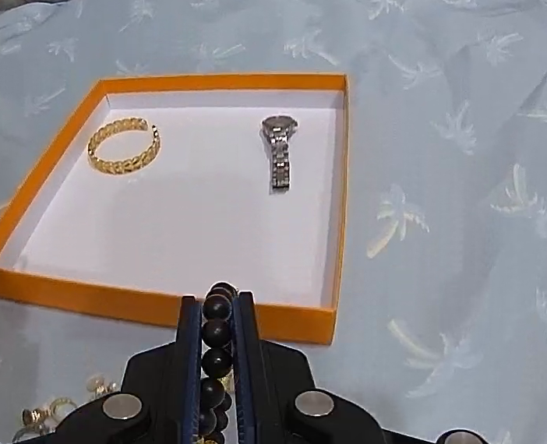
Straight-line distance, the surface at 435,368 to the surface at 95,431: nineteen centimetres.
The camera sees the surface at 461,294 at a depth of twenty-five centimetres.
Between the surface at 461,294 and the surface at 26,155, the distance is thirty-four centimetres.
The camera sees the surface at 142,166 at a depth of thirty-four centimetres.
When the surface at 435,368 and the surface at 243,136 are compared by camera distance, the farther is the surface at 243,136.
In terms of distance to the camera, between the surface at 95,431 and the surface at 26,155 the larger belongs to the surface at 26,155.
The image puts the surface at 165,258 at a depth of twenty-eight centimetres.
